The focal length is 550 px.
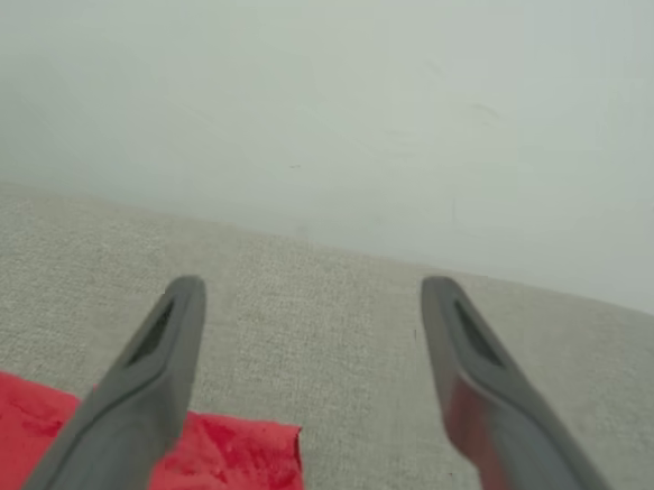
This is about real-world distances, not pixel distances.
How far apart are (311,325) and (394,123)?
29.2 cm

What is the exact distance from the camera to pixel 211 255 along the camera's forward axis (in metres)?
0.34

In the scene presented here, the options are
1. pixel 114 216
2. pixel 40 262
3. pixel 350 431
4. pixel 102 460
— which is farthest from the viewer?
pixel 114 216

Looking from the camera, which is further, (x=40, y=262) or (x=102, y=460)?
(x=40, y=262)

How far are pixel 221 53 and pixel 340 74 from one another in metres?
0.11

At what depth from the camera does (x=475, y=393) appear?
7.9 cm

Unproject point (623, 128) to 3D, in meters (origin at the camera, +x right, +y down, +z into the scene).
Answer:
(0.268, -0.107, 0.509)

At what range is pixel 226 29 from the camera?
502 mm

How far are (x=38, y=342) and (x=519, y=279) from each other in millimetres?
485

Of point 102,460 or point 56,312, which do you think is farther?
point 56,312

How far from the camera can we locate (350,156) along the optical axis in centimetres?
54.8

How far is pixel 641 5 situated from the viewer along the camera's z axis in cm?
46.2

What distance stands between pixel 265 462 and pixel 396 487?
0.179 feet

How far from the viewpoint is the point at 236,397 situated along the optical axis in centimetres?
23.9

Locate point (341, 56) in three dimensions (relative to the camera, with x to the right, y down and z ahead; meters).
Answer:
(0.012, -0.172, 0.504)

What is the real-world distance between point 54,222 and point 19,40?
0.29 meters

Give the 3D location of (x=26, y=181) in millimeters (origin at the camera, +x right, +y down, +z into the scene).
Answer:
(-337, -73, 600)

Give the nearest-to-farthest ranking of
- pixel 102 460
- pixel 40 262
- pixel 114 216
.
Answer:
pixel 102 460 → pixel 40 262 → pixel 114 216

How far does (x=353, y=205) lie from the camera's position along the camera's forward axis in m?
0.57

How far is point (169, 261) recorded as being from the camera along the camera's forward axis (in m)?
0.32

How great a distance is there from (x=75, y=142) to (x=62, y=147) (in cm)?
1.8

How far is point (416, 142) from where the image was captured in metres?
0.54

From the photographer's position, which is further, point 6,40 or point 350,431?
point 6,40
